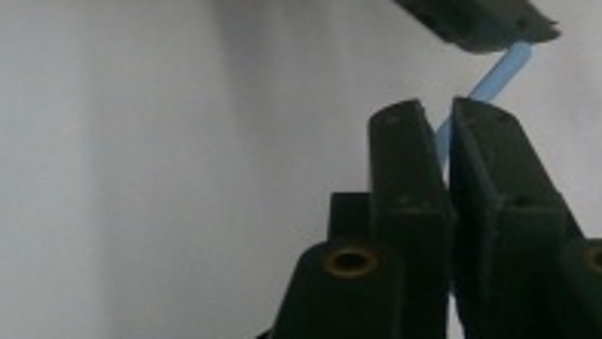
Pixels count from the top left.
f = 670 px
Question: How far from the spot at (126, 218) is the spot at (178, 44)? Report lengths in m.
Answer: About 0.059 m.

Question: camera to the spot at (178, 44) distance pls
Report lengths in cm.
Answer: About 22.3 cm.

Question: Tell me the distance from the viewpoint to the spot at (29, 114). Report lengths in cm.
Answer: About 22.8 cm.

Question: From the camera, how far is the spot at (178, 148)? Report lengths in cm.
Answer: About 21.3 cm.

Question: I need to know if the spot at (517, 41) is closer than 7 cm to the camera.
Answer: No.

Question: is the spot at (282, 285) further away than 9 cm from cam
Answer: Yes.

